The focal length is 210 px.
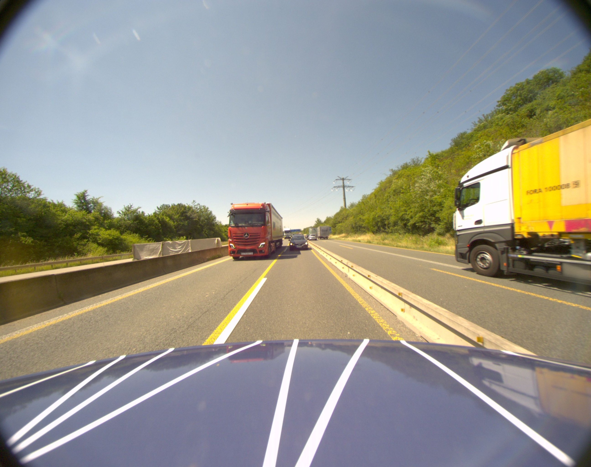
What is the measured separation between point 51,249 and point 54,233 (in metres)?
2.47

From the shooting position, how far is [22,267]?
1809cm

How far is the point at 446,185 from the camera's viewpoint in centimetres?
1904

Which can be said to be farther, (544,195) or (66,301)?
(66,301)

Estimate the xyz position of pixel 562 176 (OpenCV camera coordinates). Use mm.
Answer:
(5714, -1276, 4468)

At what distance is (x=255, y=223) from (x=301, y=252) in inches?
218

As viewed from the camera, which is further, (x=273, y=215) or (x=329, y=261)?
(x=273, y=215)

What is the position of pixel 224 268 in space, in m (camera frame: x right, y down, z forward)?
(-3.79, 1.72, 10.83)

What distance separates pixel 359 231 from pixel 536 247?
37253mm

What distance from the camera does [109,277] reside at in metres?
6.68

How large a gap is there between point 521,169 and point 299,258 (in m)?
10.9

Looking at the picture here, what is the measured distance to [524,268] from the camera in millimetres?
5269

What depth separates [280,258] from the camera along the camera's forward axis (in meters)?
14.5

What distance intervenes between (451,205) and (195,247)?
26.2m

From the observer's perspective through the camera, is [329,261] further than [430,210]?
No

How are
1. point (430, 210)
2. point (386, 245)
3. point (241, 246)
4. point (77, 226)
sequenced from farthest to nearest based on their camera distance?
point (77, 226)
point (386, 245)
point (430, 210)
point (241, 246)

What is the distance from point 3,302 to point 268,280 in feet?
19.9

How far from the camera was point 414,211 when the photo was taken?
21323mm

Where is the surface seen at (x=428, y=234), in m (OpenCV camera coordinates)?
(13.24, -0.17, 20.83)

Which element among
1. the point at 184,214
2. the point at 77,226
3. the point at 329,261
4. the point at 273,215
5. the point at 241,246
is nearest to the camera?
the point at 329,261

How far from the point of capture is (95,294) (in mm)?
6081

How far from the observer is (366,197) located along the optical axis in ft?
186

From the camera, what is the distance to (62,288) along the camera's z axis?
17.5 ft
